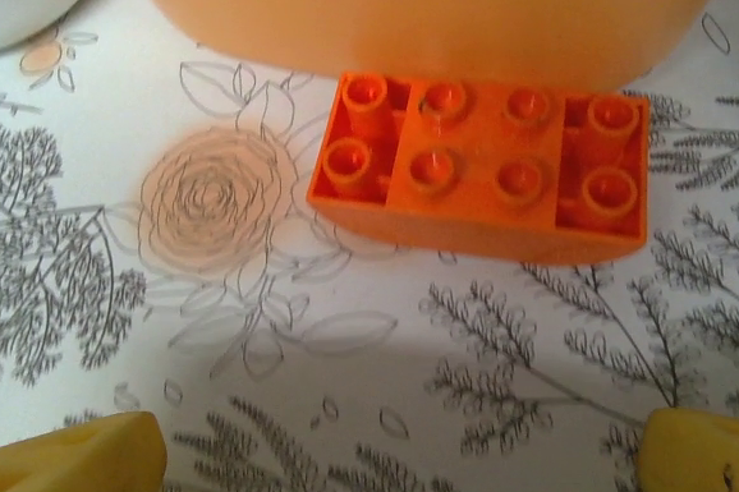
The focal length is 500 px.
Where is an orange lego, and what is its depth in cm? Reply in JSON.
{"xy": [501, 171], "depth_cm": 9.3}
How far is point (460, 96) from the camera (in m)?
0.10
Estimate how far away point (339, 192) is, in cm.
9.8
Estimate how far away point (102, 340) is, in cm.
11.2
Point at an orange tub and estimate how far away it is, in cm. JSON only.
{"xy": [569, 12], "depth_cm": 8.4}
